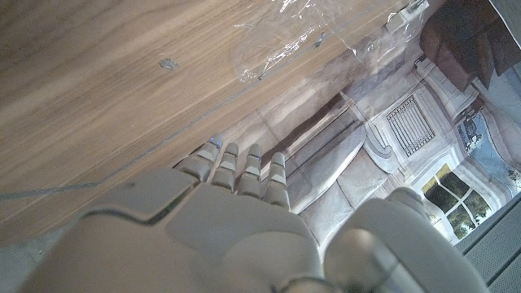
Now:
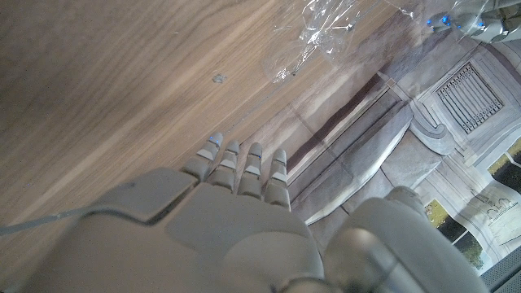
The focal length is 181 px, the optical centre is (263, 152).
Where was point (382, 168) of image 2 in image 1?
[338, 180]
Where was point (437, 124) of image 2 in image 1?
[385, 145]
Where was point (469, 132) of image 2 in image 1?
[409, 155]
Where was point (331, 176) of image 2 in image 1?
[292, 185]
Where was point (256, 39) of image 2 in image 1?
[213, 29]
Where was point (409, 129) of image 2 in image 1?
[363, 147]
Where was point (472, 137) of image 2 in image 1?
[411, 160]
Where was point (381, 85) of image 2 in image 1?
[342, 104]
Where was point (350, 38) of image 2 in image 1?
[318, 54]
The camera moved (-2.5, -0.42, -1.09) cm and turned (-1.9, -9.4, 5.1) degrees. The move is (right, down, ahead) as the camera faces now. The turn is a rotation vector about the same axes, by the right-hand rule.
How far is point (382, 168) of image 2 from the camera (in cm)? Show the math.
Same point in image 1: (338, 180)
Lens distortion: small
With the camera's turn undone = (338, 180) rotated by (1.9, 9.4, -5.1) degrees = (377, 167)
Disparity in x = 377 - 382 = -5 px, too small to triangulate
Estimated depth: about 64.5 cm
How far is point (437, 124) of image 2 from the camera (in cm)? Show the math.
Same point in image 1: (385, 145)
Lens distortion: small
With the camera's turn undone = (385, 145) rotated by (1.9, 9.4, -5.1) degrees = (433, 124)
Disparity in x = 433 - 437 = -4 px, too small to triangulate
Estimated depth: about 63.8 cm
